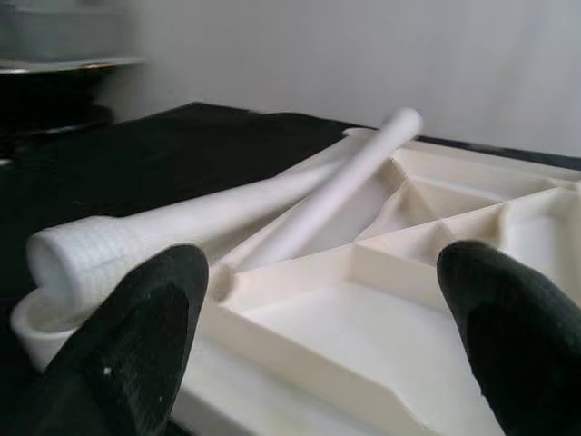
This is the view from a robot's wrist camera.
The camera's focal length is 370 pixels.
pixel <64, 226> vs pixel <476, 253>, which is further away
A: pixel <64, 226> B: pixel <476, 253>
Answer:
A
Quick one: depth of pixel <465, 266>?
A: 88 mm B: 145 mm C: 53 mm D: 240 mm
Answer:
A
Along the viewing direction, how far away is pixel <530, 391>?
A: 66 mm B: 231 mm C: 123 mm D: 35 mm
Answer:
A
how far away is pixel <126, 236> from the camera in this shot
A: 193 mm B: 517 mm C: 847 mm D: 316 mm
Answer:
A
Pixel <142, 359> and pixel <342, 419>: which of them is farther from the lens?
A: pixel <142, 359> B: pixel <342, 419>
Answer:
B
